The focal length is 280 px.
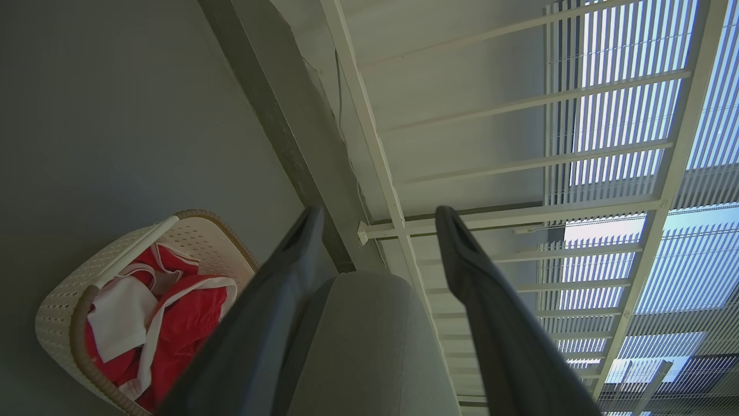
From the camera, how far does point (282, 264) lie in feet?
0.263

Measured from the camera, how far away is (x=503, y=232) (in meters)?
1.104

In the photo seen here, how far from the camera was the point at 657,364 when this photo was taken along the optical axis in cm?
138.7

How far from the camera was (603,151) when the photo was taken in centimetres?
78.5

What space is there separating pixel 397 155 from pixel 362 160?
13.6 centimetres

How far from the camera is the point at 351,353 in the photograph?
581mm

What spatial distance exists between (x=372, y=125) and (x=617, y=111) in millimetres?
685

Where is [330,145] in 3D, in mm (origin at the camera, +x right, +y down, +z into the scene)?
(-126, -178, 945)

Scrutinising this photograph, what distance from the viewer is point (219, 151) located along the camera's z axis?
22.98 inches

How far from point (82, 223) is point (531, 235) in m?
1.196

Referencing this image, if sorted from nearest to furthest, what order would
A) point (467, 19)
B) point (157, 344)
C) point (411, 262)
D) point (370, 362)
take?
point (157, 344), point (370, 362), point (467, 19), point (411, 262)

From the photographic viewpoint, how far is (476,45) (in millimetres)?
853

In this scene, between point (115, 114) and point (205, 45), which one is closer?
point (115, 114)

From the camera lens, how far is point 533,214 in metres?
0.929

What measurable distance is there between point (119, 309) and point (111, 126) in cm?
25.8

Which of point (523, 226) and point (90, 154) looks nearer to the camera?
point (90, 154)

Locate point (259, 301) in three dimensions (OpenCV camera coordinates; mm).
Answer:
(-27, 25, 69)
